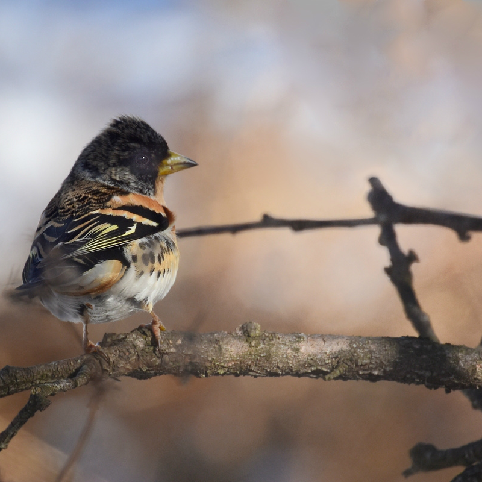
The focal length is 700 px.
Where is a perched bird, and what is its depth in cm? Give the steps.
Location: (107, 231)
Endpoints: (83, 346), (146, 123)
Apparent size = sqrt((146 - 83)**2 + (346 - 123)**2) = 232 px
Physical size ~ 9.5 cm
Distance = focal length * physical size / apparent size = 700 * 9.5 / 232 = 28.7 cm
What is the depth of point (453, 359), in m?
0.258
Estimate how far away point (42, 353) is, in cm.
36.8
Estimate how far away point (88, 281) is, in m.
0.269
